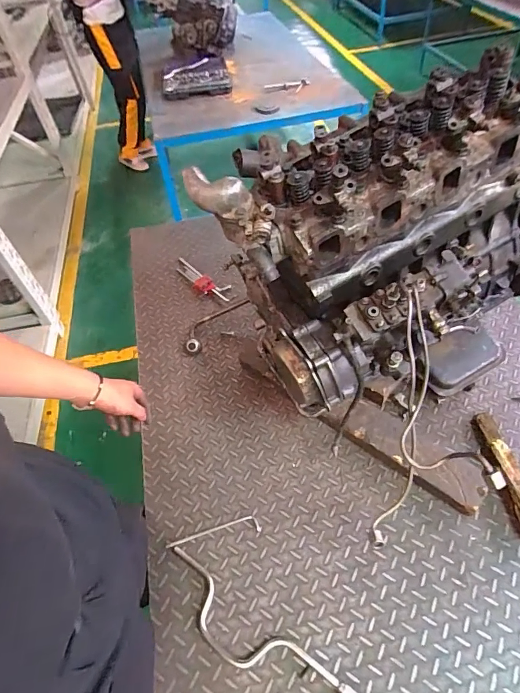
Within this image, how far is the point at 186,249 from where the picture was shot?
53.57 inches

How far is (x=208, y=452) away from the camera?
90.0 centimetres

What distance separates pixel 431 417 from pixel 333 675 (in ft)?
1.760

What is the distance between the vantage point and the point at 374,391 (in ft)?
2.976

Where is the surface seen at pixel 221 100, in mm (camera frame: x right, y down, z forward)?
(-204, -1322, 2220)

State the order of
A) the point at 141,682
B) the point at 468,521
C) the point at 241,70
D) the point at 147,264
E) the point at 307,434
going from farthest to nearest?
the point at 241,70 → the point at 147,264 → the point at 307,434 → the point at 468,521 → the point at 141,682

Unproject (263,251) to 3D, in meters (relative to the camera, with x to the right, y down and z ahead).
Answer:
(0.006, -0.143, 0.612)

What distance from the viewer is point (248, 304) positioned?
45.44 inches

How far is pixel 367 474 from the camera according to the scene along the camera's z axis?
83.2 cm

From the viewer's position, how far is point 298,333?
641mm

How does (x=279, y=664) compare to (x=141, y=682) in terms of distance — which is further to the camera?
(x=279, y=664)

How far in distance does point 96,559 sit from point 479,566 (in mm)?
663

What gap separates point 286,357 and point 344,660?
0.507 metres

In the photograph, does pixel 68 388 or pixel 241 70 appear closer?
pixel 68 388

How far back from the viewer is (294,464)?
868mm

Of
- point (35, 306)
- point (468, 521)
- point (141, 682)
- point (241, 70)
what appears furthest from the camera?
point (241, 70)

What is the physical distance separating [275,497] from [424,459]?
317mm

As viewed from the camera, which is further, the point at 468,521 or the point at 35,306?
the point at 35,306

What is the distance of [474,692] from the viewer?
0.597m

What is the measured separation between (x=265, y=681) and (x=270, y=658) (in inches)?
1.26

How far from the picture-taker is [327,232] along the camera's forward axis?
0.569 m

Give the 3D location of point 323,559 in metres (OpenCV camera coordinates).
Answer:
(0.121, 0.401, 0.738)

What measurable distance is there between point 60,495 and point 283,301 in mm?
497
